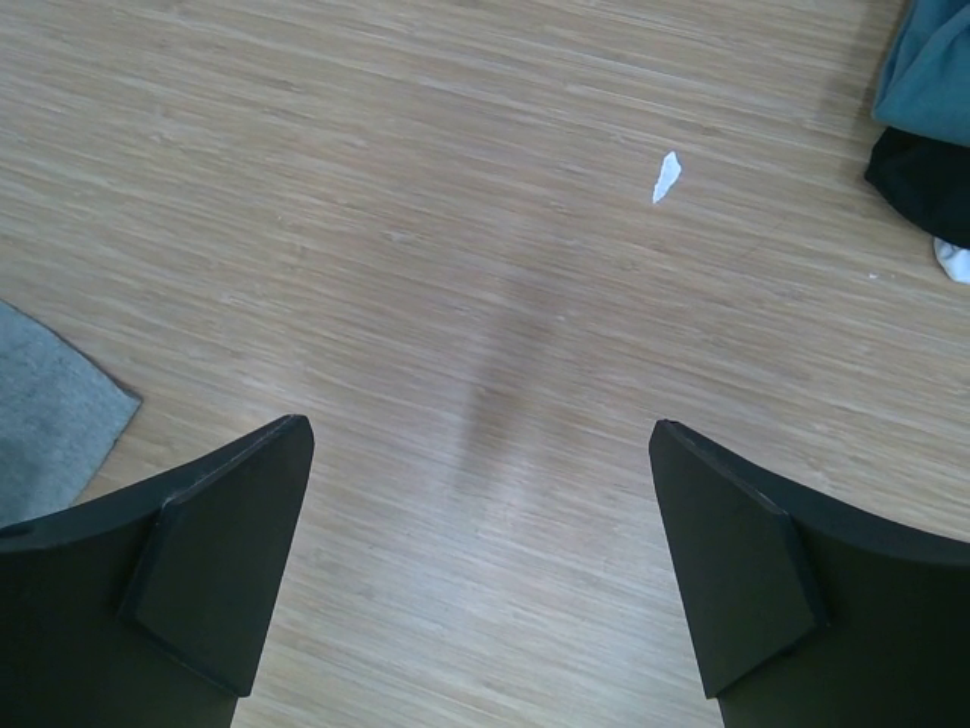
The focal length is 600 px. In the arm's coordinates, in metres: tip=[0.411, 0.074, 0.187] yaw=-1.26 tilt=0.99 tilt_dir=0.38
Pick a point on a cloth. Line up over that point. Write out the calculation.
Cloth: at (925, 82)
Going straight down, the gripper lands at: (516, 433)
Error right in the image ≈ 0.177 m
Error up in the image ≈ 0.149 m
Image right, in the arm's axes = (cos(yaw), sin(yaw)) = (cos(-1.26), sin(-1.26)) = (0.306, -0.952)
Image up, in the arm's axes = (-sin(yaw), cos(yaw)) = (0.952, 0.306)
Move = error right × image right + error up × image up = 0.177 × (0.306, -0.952) + 0.149 × (0.952, 0.306) = (0.196, -0.123) m
Goal = tip + move = (0.411, 0.074) + (0.196, -0.123) = (0.607, -0.049) m
Distance to move = √(0.196² + (-0.123)²) = 0.231 m
Lined up before the move (within 0.02 m)? 0.231 ≥ 0.02, so no
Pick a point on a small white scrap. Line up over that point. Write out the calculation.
Small white scrap: at (672, 167)
Going straight down, the gripper lands at: (516, 433)
Error right in the image ≈ 0.084 m
Error up in the image ≈ 0.142 m
Image right, in the arm's axes = (cos(yaw), sin(yaw)) = (cos(-1.26), sin(-1.26)) = (0.306, -0.952)
Image up, in the arm's axes = (-sin(yaw), cos(yaw)) = (0.952, 0.306)
Move = error right × image right + error up × image up = 0.084 × (0.306, -0.952) + 0.142 × (0.952, 0.306) = (0.161, -0.037) m
Goal = tip + move = (0.411, 0.074) + (0.161, -0.037) = (0.572, 0.037) m
Distance to move = √(0.161² + (-0.037)²) = 0.165 m
Lined up before the move (within 0.02 m)? 0.165 ≥ 0.02, so no
